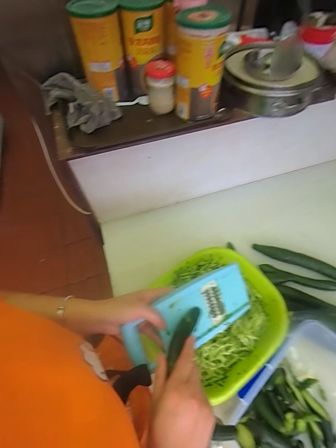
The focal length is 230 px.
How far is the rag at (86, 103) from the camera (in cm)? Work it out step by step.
Endpoints: (44, 82), (108, 125)
Physical span: about 19.1 cm
Apparent span = sqrt((108 - 44)^2 + (125 - 82)^2) = 77 px
Distance = focal length * physical span / apparent span = 230 * 19.1 / 77 = 57.1 cm
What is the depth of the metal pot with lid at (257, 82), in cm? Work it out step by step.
Endpoints: (221, 79), (319, 79)
Physical span: about 24.1 cm
Apparent span = 319 - 221 = 98 px
Distance = focal length * physical span / apparent span = 230 * 24.1 / 98 = 56.6 cm
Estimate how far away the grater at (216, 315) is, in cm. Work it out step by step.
Endpoints: (125, 348), (247, 287)
Physical span: about 25.5 cm
Apparent span = sqrt((247 - 125)^2 + (348 - 287)^2) = 136 px
Distance = focal length * physical span / apparent span = 230 * 25.5 / 136 = 43.1 cm
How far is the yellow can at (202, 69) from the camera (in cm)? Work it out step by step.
Endpoints: (202, 5), (202, 119)
Physical span: about 24.2 cm
Apparent span = 119 - 5 = 114 px
Distance = focal length * physical span / apparent span = 230 * 24.2 / 114 = 48.8 cm
